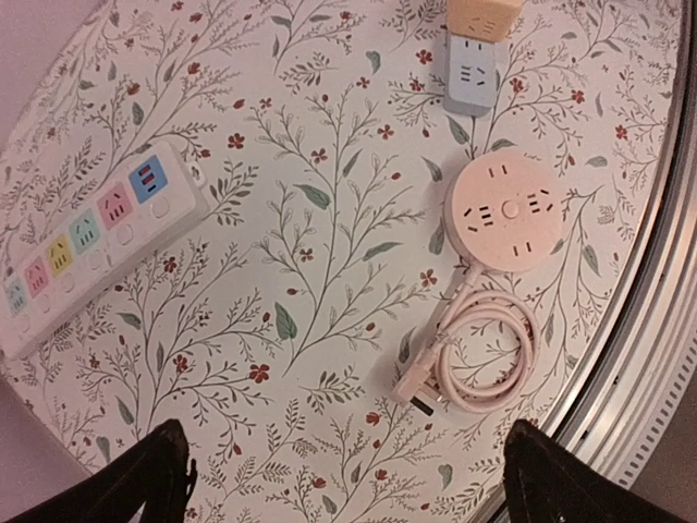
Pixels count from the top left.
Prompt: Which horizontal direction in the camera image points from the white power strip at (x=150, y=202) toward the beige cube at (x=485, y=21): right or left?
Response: right

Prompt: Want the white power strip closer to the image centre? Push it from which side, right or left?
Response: left

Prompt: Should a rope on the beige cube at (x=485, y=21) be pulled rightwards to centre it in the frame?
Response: no

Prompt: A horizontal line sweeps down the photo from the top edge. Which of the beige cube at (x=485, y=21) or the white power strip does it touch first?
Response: the beige cube

